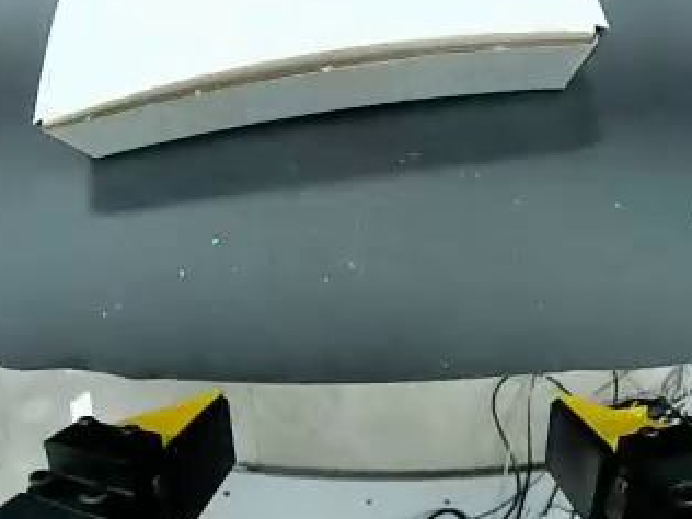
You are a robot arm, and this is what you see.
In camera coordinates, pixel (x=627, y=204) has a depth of 14 cm.
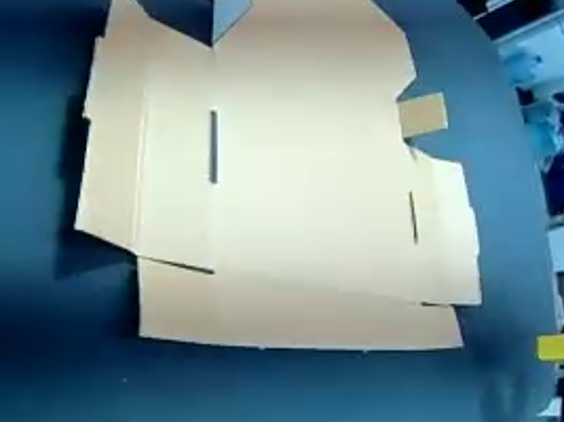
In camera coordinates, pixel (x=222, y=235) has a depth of 22 cm.
